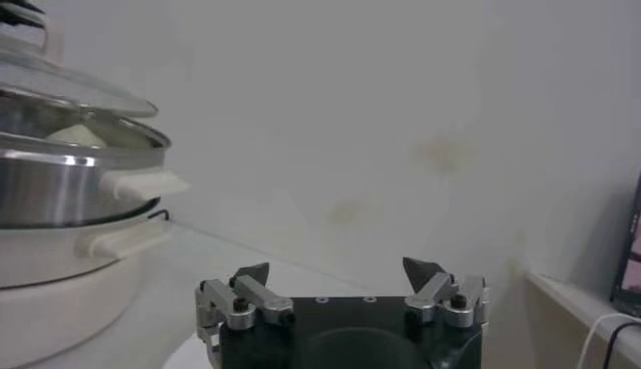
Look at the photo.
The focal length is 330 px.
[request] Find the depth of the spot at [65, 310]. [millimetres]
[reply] Maybe 311 mm.
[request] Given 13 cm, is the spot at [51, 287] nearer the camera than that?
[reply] no
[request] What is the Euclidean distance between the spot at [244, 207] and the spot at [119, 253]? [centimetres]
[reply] Somewhere around 40.3 cm.
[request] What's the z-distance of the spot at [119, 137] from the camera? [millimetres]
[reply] 472 mm or so.
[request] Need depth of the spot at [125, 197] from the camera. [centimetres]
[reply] That's 29.8 cm.
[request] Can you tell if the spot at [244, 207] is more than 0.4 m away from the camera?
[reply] yes
